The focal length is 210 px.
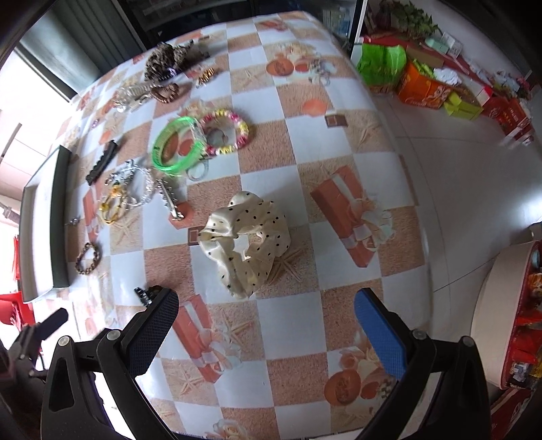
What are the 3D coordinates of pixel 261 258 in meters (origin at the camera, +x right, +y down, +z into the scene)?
(-0.003, 0.023, 0.169)

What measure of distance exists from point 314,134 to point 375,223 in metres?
0.117

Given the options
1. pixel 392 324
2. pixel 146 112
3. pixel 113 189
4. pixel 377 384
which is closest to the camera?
pixel 392 324

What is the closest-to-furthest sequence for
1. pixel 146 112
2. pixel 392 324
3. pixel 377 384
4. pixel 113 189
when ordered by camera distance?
pixel 392 324, pixel 377 384, pixel 113 189, pixel 146 112

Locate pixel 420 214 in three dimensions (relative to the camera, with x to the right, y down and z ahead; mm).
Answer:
(174, -18, 186)

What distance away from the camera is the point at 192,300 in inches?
7.81

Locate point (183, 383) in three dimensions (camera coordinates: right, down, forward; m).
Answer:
(-0.096, 0.178, 0.181)

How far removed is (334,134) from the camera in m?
0.208

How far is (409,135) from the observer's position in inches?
30.72

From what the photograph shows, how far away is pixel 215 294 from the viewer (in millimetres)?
197

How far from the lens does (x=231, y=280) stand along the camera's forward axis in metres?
0.144

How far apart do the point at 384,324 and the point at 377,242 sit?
131 millimetres

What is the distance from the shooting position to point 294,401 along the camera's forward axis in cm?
16.7

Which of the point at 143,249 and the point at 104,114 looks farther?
the point at 104,114

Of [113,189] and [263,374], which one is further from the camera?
[113,189]

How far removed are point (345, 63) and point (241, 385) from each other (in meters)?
0.451

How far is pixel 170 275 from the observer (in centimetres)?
20.5

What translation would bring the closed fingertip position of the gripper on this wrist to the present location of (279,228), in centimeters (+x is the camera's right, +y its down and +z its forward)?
(1.1, -3.8, 5.0)

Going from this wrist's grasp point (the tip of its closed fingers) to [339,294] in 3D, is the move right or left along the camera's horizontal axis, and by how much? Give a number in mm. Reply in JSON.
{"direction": "right", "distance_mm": 69}

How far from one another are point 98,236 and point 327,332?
12.23 inches

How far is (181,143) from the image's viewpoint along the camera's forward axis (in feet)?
0.765

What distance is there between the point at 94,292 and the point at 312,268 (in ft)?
0.951

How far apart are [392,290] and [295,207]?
0.130m

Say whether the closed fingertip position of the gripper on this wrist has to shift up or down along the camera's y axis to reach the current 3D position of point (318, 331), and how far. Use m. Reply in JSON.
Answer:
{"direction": "down", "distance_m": 0.061}

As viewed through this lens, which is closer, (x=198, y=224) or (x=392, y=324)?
(x=392, y=324)

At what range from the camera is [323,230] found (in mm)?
196

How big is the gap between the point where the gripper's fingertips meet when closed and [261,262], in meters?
0.044
